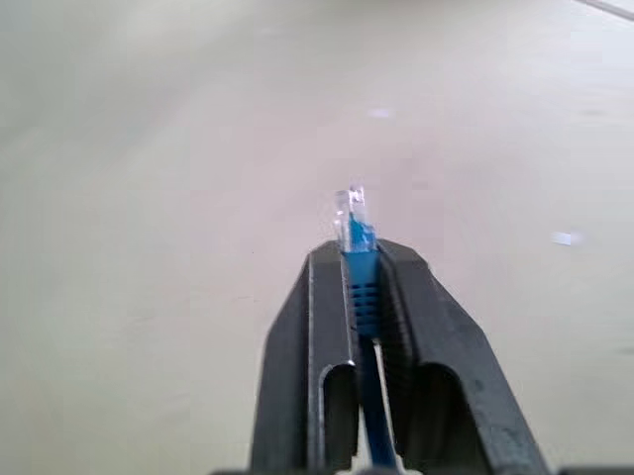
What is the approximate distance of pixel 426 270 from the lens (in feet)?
0.247

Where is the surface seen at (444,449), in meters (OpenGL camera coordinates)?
(0.021, -0.033, -0.060)

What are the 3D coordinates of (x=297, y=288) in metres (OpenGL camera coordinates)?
(-0.003, -0.010, -0.076)

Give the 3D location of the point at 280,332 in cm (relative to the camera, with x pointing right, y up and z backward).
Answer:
(-0.5, -1.6, -6.8)

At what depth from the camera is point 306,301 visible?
71 millimetres

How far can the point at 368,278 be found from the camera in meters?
0.081

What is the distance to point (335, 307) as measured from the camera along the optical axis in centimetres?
6.7

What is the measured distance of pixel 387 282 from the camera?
74 millimetres

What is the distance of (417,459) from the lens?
0.214 ft

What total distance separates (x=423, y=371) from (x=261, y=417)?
1.00 inches

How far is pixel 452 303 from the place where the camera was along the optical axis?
0.225 feet

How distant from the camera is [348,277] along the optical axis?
78 mm

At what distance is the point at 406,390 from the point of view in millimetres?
62
